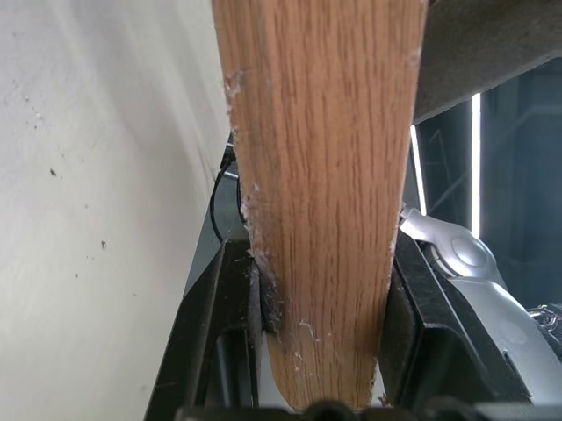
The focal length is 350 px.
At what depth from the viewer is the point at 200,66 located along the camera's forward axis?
40.4cm

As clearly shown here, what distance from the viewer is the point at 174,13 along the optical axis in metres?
0.34

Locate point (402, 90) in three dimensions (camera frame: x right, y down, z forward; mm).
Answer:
(18, -19, 52)

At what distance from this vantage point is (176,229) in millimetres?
303

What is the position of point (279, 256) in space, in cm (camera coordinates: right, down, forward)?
(0.0, 0.8, 6.4)

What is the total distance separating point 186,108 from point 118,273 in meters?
0.20

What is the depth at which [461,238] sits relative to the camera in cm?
39.5

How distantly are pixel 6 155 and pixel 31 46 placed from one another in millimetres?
58

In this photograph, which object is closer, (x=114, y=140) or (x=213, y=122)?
(x=114, y=140)

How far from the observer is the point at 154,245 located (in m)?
0.27

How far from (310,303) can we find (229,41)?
0.161 feet

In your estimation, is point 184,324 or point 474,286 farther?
point 474,286

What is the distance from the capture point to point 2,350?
0.456ft

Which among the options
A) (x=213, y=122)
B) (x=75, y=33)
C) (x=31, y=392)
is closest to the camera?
(x=31, y=392)

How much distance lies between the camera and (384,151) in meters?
0.06

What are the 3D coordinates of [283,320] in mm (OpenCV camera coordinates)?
(0, 23, 73)

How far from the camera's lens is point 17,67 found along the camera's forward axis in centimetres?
15.7

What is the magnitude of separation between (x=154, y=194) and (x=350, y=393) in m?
0.23

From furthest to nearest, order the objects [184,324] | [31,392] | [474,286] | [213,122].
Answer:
[213,122]
[474,286]
[31,392]
[184,324]

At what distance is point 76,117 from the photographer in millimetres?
195

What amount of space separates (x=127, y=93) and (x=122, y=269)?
5.00 inches

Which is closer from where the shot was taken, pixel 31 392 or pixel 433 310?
pixel 433 310

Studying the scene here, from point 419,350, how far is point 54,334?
173mm
